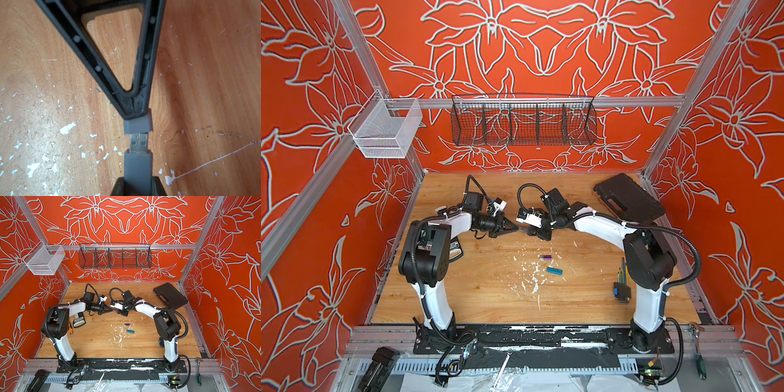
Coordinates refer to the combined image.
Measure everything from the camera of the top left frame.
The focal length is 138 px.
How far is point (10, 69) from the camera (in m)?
0.188
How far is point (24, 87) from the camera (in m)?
0.184
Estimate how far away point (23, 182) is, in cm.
16.1
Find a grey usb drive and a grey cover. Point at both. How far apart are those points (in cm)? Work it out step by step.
Grey usb drive: pixel (138, 167), depth ≈ 9.3 cm
Grey cover: pixel (138, 124), depth ≈ 8.9 cm
Offset in the image plane ≈ 2.7 cm
Depth offset = 9.3 − 8.9 = 0.4 cm
Total distance = √(offset in the image plane² + depth offset²) = √(2.7² + 0.4²) = 2.7 cm
